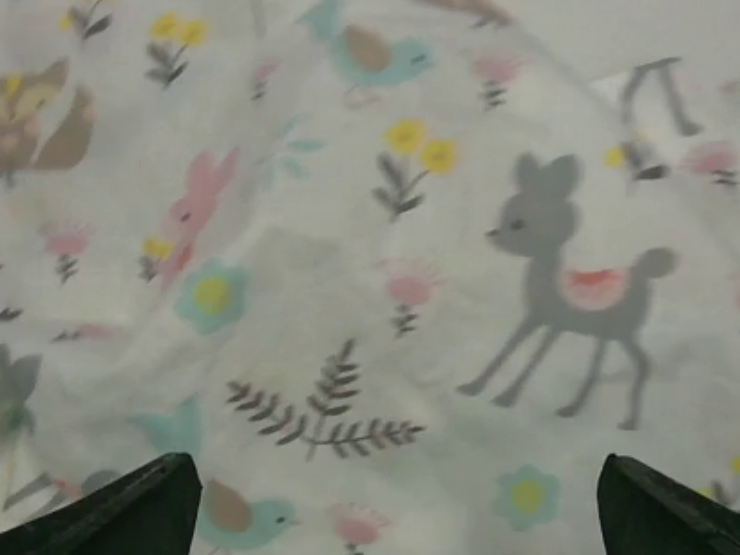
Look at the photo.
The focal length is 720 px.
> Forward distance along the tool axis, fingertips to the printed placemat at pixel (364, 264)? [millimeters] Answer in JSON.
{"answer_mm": 158}
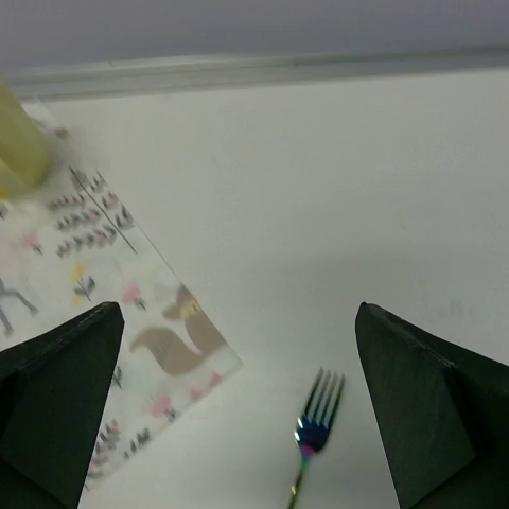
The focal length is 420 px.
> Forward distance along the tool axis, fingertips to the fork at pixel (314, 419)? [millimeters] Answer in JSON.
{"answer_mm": 23}
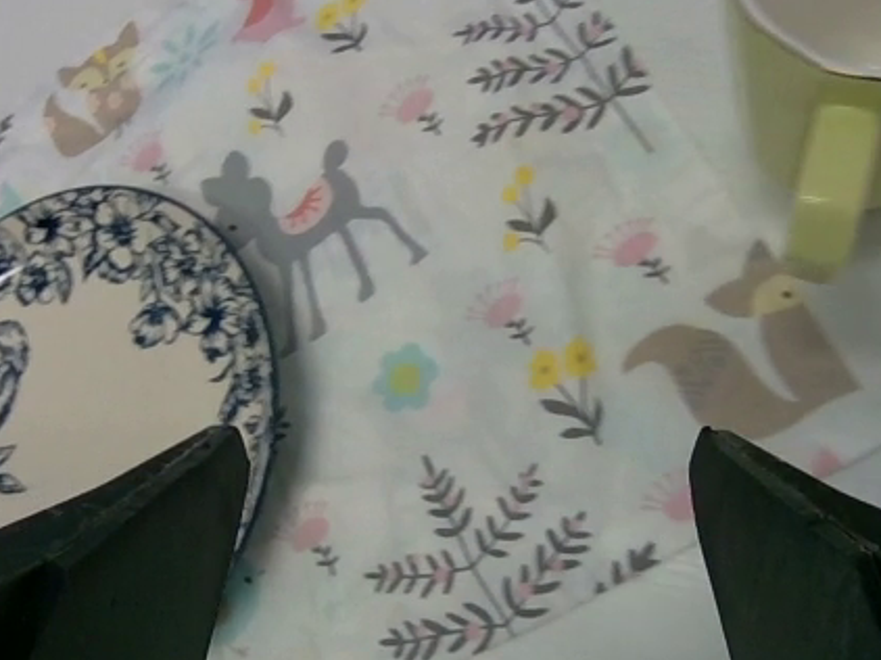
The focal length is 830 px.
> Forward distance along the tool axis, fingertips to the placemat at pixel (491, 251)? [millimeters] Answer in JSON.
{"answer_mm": 151}
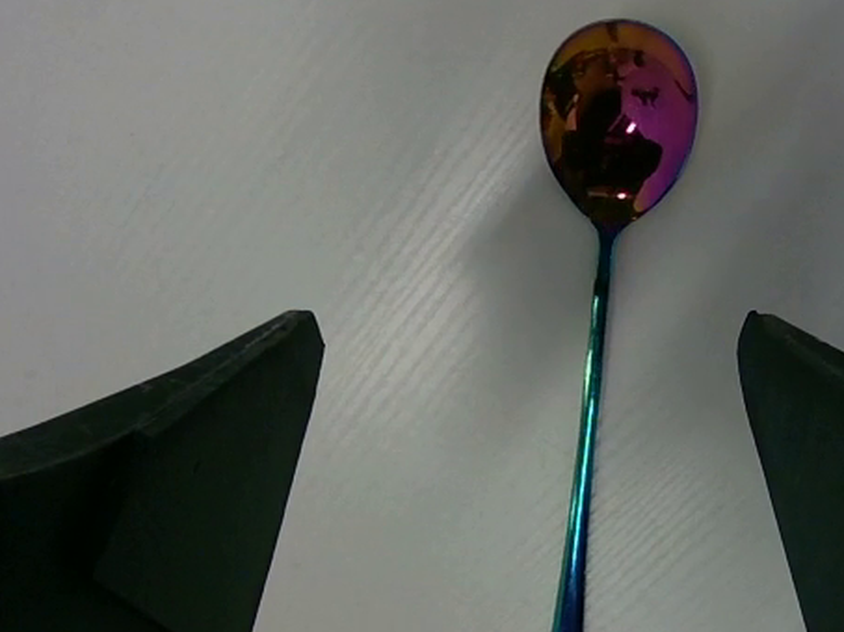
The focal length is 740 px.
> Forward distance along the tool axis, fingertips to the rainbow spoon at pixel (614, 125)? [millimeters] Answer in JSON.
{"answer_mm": 47}
